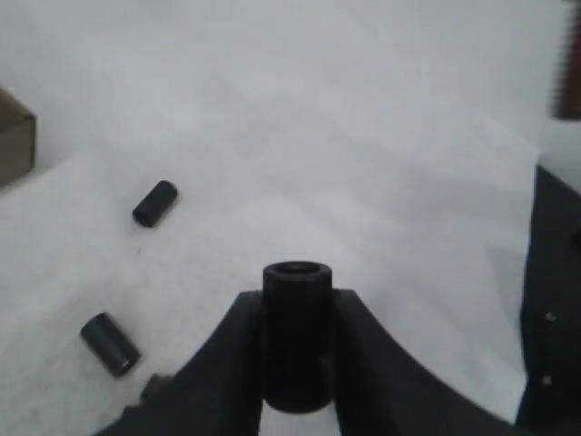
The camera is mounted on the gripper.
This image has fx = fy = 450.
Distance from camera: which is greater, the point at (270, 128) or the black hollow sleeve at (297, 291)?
The point at (270, 128) is more distant.

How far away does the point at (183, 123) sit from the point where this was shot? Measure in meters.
Roughly 0.365 meters.

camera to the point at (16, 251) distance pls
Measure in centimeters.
Close to 26.2 centimeters.

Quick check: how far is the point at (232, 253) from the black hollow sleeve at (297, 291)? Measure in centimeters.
I'd say 21.8 centimeters.

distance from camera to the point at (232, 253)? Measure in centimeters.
Close to 31.7 centimeters.

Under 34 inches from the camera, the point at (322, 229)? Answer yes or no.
Yes.

